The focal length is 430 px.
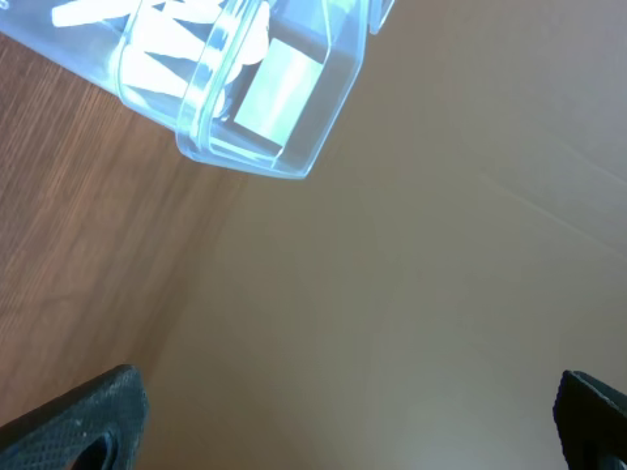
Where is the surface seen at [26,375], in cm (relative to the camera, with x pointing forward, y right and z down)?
(31.6, -20.2, 10.0)

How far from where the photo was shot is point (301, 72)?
41.6cm

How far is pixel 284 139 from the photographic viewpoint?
1.387 feet

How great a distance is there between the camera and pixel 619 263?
54.5 cm

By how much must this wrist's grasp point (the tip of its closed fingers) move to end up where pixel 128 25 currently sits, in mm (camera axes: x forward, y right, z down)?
(128, -101, -141)

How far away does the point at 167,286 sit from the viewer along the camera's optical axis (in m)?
0.53

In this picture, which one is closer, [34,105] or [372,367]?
[34,105]

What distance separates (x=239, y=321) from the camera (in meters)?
0.63

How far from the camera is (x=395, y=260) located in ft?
1.97

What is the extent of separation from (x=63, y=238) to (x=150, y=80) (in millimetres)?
112

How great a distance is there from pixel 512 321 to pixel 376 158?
0.30 meters

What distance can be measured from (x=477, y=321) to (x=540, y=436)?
187mm

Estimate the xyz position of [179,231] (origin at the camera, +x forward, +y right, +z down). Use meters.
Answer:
(0.470, -0.143, -0.004)

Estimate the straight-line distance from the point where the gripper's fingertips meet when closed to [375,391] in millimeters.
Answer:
555

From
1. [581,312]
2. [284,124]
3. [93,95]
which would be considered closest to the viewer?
[93,95]

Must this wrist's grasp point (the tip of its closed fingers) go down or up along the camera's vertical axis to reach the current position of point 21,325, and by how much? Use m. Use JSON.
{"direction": "down", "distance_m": 0.022}

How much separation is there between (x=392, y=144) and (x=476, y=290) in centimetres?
23.8

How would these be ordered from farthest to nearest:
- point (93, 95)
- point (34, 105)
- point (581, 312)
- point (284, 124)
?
point (581, 312), point (284, 124), point (93, 95), point (34, 105)

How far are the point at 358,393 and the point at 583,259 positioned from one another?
368 millimetres

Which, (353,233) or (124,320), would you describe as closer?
(124,320)

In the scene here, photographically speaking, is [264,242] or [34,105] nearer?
[34,105]

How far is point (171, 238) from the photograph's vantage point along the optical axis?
459 millimetres

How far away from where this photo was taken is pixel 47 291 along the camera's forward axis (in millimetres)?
288

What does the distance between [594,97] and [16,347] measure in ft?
2.22

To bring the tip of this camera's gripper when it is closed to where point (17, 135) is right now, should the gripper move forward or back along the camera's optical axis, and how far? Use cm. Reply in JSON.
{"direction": "forward", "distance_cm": 10.8}

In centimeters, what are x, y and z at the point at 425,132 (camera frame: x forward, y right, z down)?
(58.4, 15.8, -14.4)

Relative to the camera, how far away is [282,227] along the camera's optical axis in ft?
2.02
